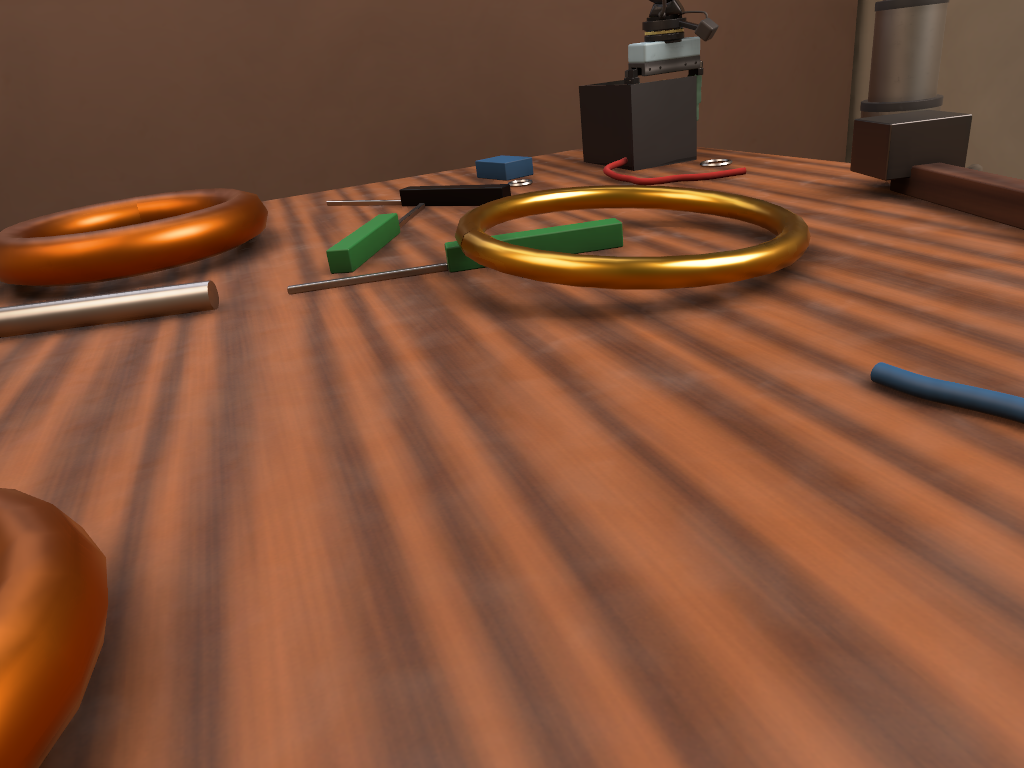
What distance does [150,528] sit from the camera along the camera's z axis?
0.35 meters

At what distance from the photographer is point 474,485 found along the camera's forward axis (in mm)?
353

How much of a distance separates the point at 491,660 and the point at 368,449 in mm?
177

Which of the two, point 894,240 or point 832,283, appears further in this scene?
point 894,240

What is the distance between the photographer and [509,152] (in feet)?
8.09

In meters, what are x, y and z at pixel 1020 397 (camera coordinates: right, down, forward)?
(0.248, 0.007, 0.351)

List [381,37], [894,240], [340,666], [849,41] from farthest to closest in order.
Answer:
[849,41], [381,37], [894,240], [340,666]

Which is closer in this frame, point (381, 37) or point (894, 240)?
point (894, 240)

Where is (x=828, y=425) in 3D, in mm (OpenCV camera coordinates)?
(162, 21, 369)

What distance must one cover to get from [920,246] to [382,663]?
59.2 cm

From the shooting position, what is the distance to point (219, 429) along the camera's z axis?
17.49 inches

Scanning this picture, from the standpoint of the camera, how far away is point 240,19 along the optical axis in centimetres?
204.2

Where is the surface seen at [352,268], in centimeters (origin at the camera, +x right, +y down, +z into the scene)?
(-16.9, -12.2, 76.1)

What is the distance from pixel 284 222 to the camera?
108.7cm

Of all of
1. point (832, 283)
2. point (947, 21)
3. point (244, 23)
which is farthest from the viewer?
point (947, 21)

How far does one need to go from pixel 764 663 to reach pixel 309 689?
153mm

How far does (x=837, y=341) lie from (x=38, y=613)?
0.44m

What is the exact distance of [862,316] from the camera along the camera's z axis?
1.631 feet

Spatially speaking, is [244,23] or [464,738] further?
[244,23]

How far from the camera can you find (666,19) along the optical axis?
113.2 centimetres

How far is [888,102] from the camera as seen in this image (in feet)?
4.48

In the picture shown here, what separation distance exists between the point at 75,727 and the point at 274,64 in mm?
2216

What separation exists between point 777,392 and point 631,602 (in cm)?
19.2
